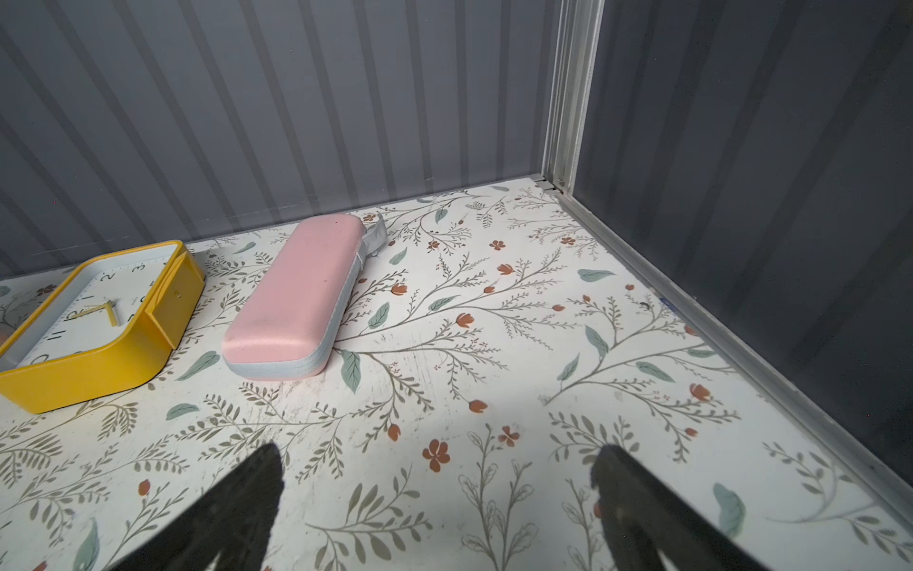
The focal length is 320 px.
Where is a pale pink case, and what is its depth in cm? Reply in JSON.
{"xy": [280, 336], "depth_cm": 22.4}
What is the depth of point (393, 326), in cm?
28.1
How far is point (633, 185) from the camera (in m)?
0.37
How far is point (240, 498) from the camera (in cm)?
7.6
